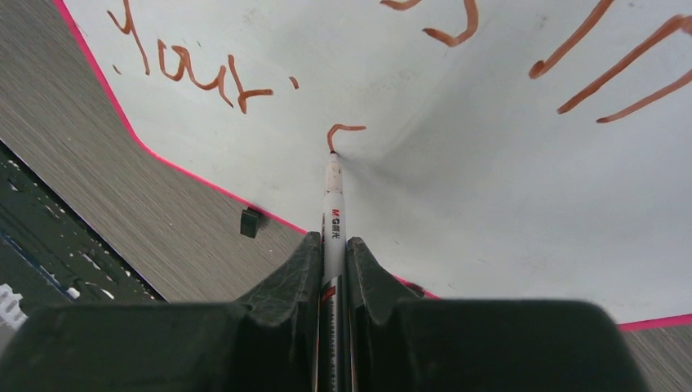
In the actual world, the spot at (632, 82) is how far from the spot at (573, 315)? A rough figure will do.
My estimate is 103 mm.
So how far away from us is the spot at (82, 287) in this picture? A rough figure will do.
Close to 329 mm.
Estimate the distance from the camera to the spot at (573, 315). A rough figure will do.
33 mm.
From where the camera stands, is the spot at (32, 69) or the spot at (262, 123) closer?
Should be the spot at (262, 123).
